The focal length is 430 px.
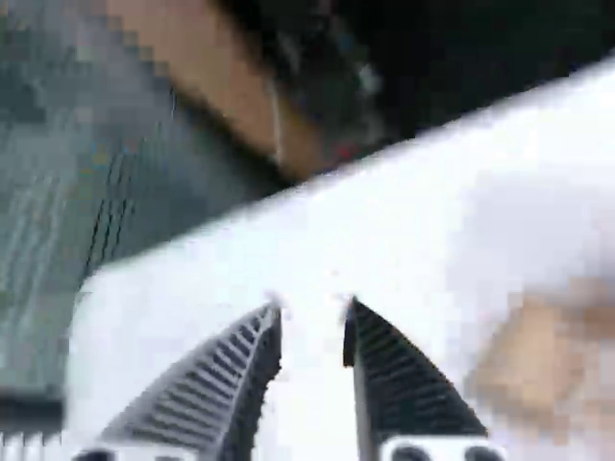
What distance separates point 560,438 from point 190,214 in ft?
2.718

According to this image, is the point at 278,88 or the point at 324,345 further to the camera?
the point at 278,88

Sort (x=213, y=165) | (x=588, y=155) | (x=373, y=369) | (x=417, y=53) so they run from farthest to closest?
(x=213, y=165) > (x=417, y=53) > (x=588, y=155) > (x=373, y=369)

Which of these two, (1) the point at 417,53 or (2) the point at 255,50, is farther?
(2) the point at 255,50

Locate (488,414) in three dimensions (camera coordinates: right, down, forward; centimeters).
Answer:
(13.5, 13.6, 32.3)

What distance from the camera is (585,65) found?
690 mm

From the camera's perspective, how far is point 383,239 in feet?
1.409

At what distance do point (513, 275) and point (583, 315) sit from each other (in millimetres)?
57

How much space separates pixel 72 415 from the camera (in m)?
0.496

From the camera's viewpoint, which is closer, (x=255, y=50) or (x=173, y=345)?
(x=173, y=345)

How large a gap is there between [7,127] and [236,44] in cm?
76.7

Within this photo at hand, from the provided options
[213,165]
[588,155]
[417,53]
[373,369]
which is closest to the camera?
[373,369]

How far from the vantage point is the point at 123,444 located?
77mm

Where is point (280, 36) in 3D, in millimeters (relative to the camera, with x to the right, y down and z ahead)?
(-106, -768, 1718)

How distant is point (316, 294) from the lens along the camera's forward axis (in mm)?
433

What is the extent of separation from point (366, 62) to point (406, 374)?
0.650 meters

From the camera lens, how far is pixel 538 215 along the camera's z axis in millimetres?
377

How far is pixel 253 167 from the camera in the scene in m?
1.203

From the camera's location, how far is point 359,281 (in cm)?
41.8

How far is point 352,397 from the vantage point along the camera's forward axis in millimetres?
370

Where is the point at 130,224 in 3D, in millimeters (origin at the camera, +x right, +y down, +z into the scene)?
(-333, -14, 819)

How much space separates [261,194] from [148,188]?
1.204 ft

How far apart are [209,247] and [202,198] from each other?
0.535 m
